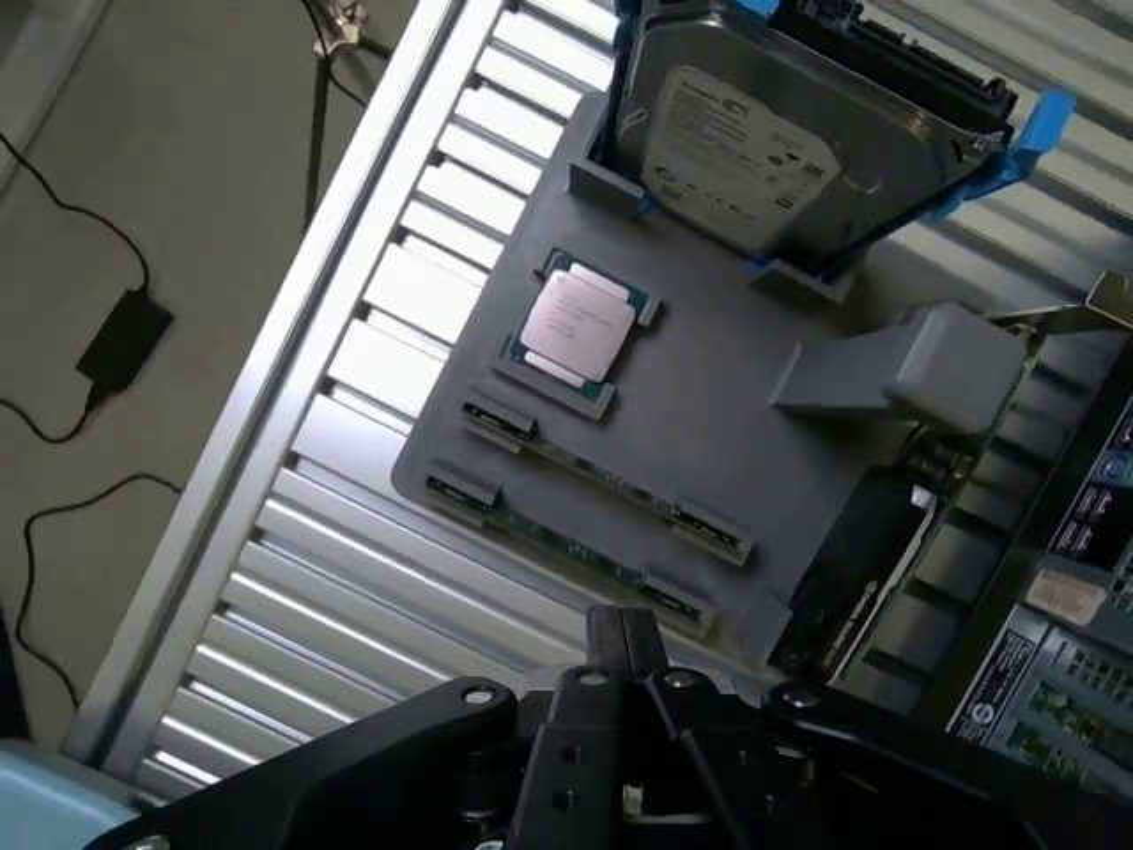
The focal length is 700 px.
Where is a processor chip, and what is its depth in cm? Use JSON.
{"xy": [579, 323], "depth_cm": 30.9}
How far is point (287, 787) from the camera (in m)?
0.08
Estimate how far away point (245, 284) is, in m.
1.20
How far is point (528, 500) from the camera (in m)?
0.33
